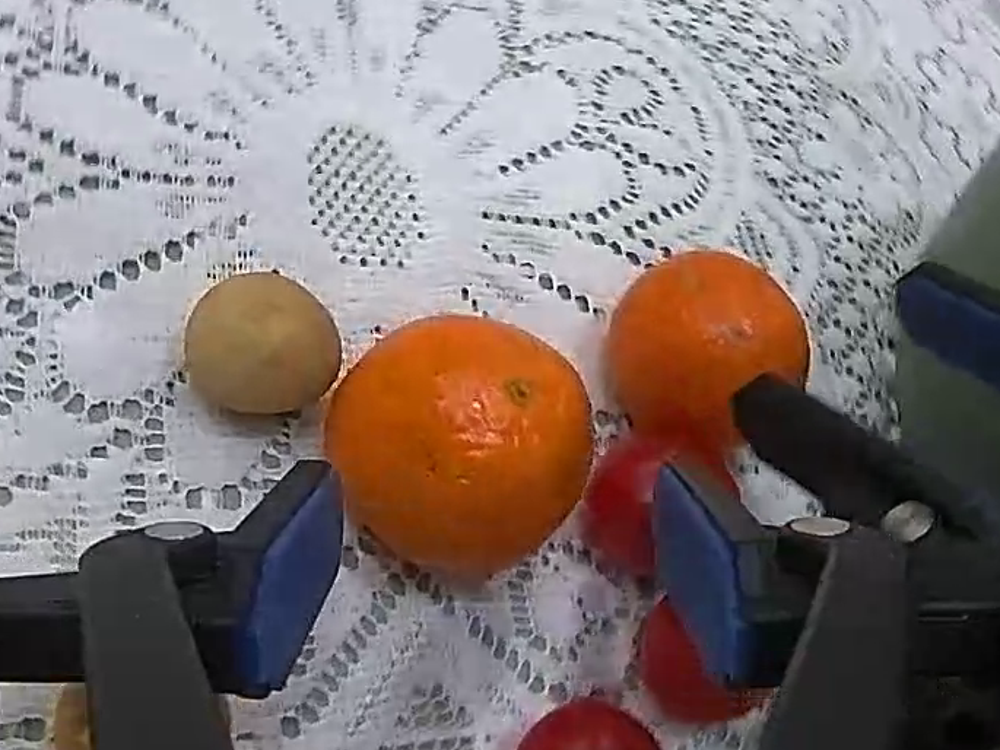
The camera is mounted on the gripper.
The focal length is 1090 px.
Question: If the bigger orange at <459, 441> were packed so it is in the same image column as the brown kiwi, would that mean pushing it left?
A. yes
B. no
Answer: A

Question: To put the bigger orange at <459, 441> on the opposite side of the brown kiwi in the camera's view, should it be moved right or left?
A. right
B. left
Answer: B

